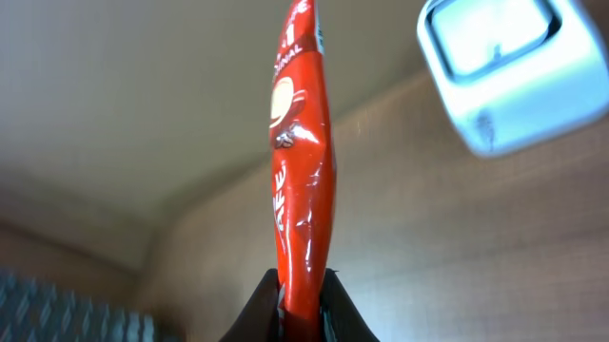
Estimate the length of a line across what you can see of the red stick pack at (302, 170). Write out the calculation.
True size ≈ 1.9 cm
Edges: (272, 171), (335, 169)
Apparent size = √((335 − 272)² + (171 − 169)²) = 63 px
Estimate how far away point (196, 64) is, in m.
0.40
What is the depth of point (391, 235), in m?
0.29
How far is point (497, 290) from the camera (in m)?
0.21
